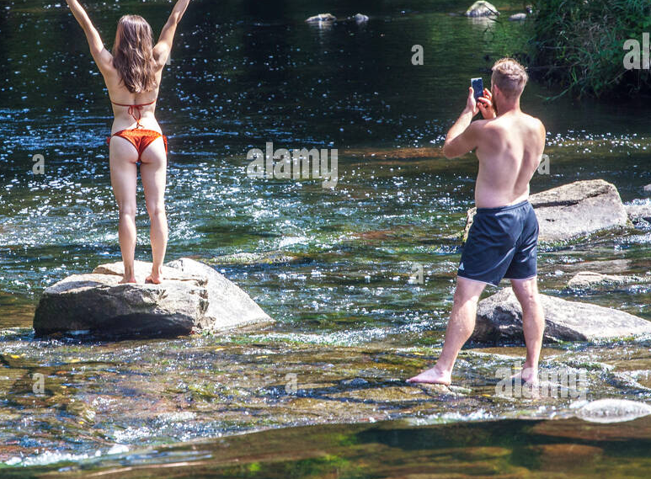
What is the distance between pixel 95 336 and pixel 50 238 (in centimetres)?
351

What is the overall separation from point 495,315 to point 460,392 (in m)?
1.35

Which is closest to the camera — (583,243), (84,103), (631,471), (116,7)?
(631,471)

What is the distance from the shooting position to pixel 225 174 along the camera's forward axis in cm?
1343

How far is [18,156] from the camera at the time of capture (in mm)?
14517

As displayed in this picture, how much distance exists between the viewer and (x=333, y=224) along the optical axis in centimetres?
1137

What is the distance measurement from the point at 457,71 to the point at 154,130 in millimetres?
11223

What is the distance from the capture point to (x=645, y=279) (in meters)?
9.09

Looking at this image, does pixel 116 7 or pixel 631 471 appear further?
pixel 116 7

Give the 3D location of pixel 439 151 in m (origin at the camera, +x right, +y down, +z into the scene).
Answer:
(1.35, -1.04, 14.18)

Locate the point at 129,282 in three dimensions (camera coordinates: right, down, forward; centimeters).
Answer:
(-129, 28, 783)

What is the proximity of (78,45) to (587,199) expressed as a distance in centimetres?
1350

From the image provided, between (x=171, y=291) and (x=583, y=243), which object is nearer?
(x=171, y=291)

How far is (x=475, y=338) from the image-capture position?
7689mm

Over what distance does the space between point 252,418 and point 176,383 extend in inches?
29.6

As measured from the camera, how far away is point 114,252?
10616mm

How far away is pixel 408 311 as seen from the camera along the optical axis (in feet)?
28.1

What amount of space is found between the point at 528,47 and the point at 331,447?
45.7 feet

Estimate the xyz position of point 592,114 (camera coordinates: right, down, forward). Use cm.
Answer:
(356, -166, 1595)

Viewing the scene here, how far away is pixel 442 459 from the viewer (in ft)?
17.8

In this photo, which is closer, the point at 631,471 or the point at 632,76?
the point at 631,471

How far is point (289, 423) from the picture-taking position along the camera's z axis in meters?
6.00

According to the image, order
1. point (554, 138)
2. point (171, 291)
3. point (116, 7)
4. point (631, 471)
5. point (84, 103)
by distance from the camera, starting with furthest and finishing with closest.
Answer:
point (116, 7)
point (84, 103)
point (554, 138)
point (171, 291)
point (631, 471)
